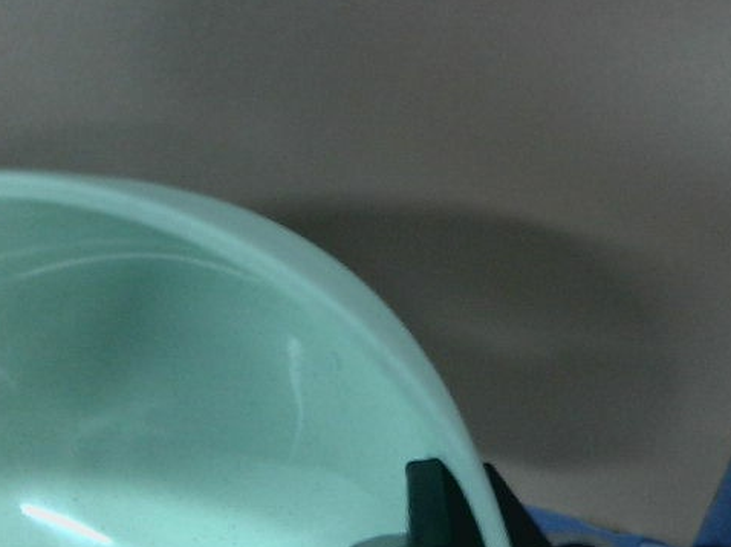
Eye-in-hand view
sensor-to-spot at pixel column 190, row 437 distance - 0.19 m
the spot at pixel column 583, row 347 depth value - 0.18 m
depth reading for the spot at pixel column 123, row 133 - 0.18 m
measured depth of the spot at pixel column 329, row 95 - 0.17 m
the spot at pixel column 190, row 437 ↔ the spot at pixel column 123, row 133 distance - 0.08 m
